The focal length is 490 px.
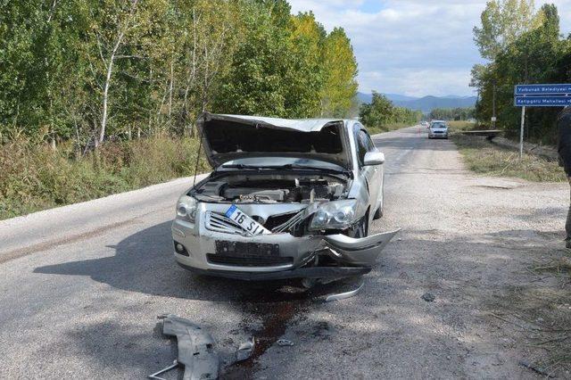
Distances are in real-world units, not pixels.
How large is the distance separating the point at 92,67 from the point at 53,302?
54.7 feet

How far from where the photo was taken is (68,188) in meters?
11.1

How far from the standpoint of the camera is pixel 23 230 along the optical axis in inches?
324

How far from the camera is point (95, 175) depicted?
1250 centimetres

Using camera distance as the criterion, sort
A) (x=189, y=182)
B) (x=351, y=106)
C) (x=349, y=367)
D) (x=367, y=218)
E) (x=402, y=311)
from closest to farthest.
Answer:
1. (x=349, y=367)
2. (x=402, y=311)
3. (x=367, y=218)
4. (x=189, y=182)
5. (x=351, y=106)

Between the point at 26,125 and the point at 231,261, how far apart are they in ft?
47.5

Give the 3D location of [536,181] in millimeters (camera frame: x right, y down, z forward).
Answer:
(6590, -222, 12914)

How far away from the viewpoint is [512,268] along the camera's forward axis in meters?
5.39

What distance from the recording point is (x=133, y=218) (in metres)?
8.80

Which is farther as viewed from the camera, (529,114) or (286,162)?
(529,114)

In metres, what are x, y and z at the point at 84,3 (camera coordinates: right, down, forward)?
(-7.44, -6.91, 18.20)

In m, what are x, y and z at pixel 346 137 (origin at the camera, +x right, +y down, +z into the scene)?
(0.71, -0.61, 5.73)

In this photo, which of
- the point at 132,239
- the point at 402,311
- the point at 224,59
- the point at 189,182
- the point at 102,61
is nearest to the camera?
the point at 402,311

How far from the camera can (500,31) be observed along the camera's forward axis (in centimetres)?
5269

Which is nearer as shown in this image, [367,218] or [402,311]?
[402,311]

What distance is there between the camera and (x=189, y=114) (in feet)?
84.4

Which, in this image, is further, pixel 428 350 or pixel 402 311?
pixel 402 311

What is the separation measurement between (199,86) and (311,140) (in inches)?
824

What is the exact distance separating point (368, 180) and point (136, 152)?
33.8ft

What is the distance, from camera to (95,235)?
24.6 feet

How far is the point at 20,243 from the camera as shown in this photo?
727 centimetres

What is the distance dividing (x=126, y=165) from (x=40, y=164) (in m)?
3.50

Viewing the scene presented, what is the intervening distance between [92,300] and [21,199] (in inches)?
264
